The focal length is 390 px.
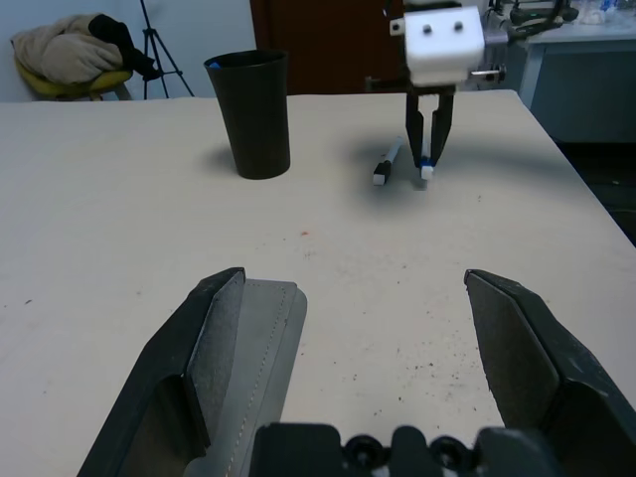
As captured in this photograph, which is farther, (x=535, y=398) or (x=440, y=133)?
(x=440, y=133)

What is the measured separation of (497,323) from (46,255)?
0.360 meters

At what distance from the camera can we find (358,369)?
0.212 m

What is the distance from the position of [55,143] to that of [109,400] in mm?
503

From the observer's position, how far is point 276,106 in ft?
1.224

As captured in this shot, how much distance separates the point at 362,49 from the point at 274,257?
169.3 cm

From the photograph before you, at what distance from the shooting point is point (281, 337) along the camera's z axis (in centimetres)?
20.9

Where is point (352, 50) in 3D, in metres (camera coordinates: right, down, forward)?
(0.151, -0.855, 1.749)

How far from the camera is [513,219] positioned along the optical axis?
315 mm

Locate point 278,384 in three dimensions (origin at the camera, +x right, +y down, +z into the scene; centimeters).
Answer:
(-2.0, 7.4, 19.8)

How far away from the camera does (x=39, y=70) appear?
1332mm

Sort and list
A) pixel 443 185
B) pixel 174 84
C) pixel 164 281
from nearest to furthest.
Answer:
pixel 164 281
pixel 443 185
pixel 174 84

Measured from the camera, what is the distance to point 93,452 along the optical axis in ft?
0.200

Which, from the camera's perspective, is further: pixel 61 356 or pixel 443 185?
pixel 443 185

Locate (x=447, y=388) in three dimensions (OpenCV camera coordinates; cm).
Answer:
(6.6, 7.6, 19.8)

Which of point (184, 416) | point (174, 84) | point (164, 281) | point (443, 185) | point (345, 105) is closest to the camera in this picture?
point (184, 416)

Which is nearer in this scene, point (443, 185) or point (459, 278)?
point (459, 278)

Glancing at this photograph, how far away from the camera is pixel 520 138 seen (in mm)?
441

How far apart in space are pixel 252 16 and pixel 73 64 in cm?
87.4

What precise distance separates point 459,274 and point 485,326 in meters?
0.171

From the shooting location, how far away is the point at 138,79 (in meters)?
2.070

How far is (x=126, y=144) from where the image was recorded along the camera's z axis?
1.756 feet

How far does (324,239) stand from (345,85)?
5.595ft
